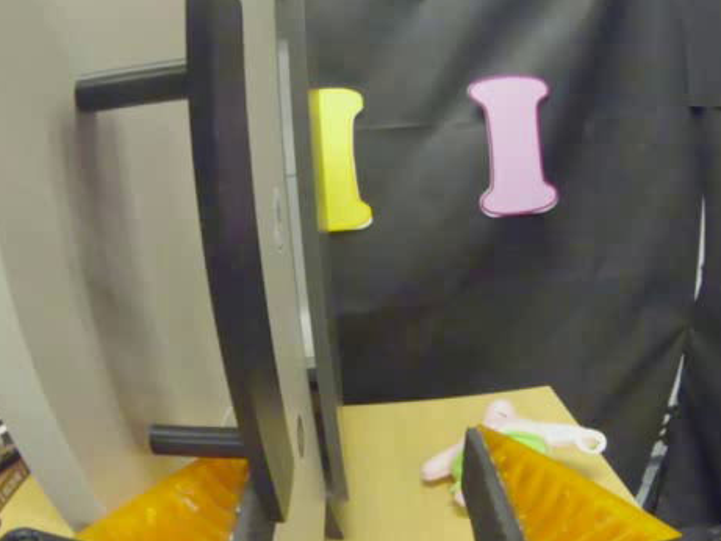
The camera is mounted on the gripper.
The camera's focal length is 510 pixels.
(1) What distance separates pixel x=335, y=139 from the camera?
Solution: About 0.793 metres.
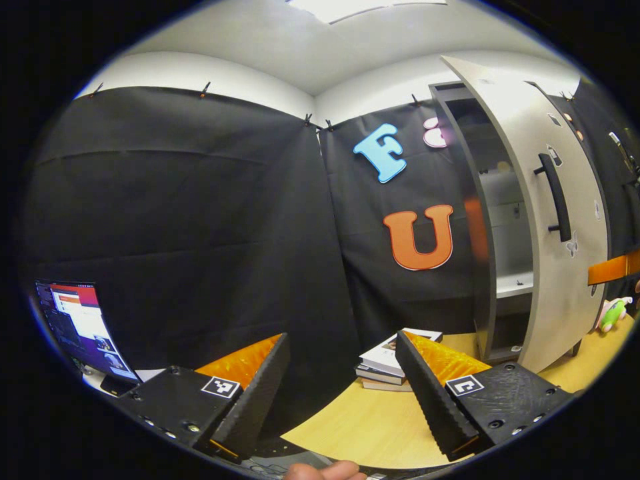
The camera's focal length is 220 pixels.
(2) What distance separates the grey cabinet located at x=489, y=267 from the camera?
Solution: About 0.344 metres.
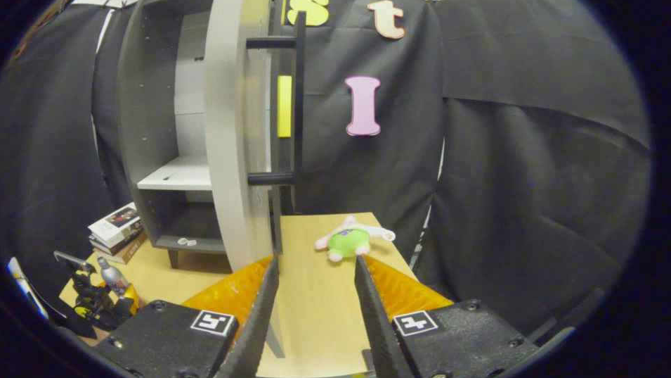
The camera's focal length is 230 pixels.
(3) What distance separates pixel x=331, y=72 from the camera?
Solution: About 0.742 metres.
